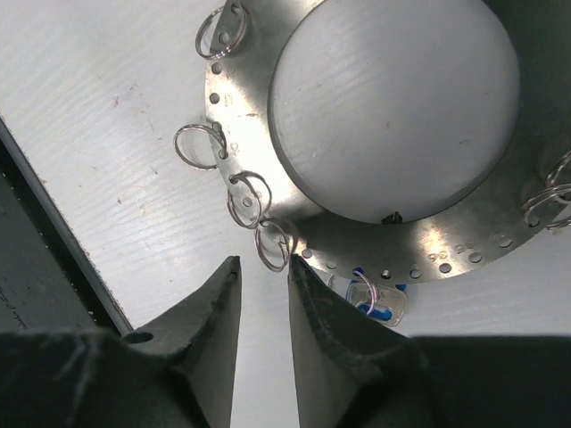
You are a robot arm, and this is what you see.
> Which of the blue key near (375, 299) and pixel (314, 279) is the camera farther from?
The blue key near (375, 299)
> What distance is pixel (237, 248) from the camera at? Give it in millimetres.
~183 millimetres
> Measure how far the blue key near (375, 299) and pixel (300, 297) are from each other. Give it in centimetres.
~8.2 centimetres
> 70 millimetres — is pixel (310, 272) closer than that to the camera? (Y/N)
N
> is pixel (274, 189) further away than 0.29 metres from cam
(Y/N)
N
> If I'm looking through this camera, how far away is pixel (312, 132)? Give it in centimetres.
~15.3 centimetres
